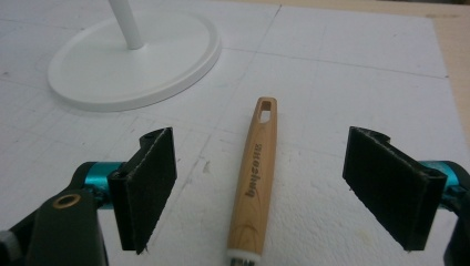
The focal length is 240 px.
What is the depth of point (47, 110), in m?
0.249
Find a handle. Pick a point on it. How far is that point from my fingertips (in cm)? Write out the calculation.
Where the fingertips would meet: pixel (253, 146), depth: about 11.2 cm
Handle: pixel (256, 169), depth: about 16.0 cm
Forward = object depth - fingertip depth = 16.0 - 11.2 = 4.8 cm
Right of the fingertips: about 0.6 cm
Down from the fingertips: about 1.8 cm
Distance = sqrt(forward^2 + right^2 + down^2) = sqrt(4.8^2 + 0.6^2 + 1.8^2) = 5.2 cm
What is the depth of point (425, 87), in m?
0.228
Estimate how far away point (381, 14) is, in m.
0.319
